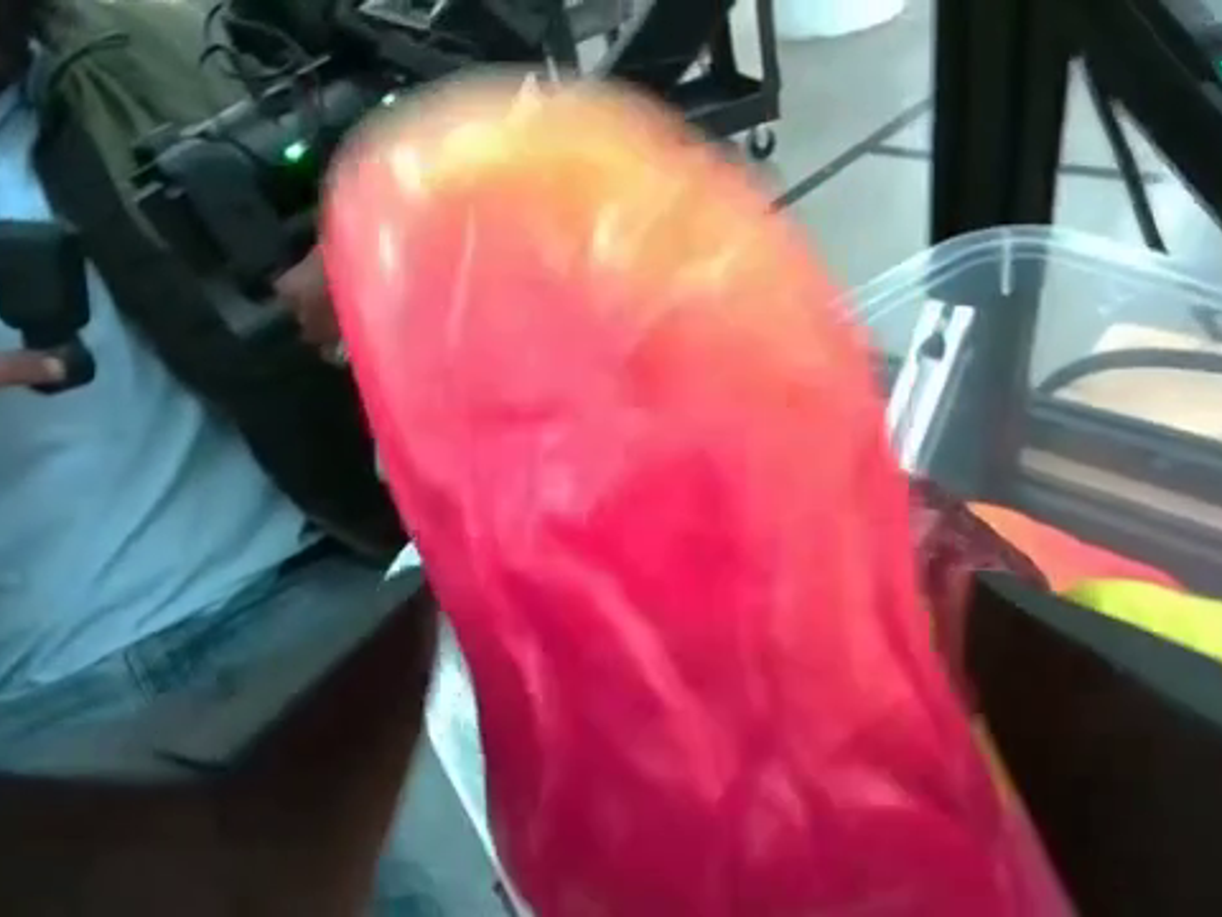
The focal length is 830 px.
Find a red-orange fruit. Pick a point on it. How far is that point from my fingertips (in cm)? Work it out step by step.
Where the fingertips would meet: at (705, 604), depth ≈ 10.9 cm
Red-orange fruit: at (650, 485), depth ≈ 9.1 cm
Forward = object depth - fingertip depth = 9.1 - 10.9 = -1.8 cm
Right of the fingertips ≈ -0.8 cm
Down from the fingertips ≈ -1.6 cm
Distance = √(forward² + right² + down²) = √((-1.8)² + (-0.8)² + (-1.6)²) = 2.5 cm
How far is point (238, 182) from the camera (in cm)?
40.7
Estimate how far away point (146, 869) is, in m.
0.052
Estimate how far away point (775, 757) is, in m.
0.087
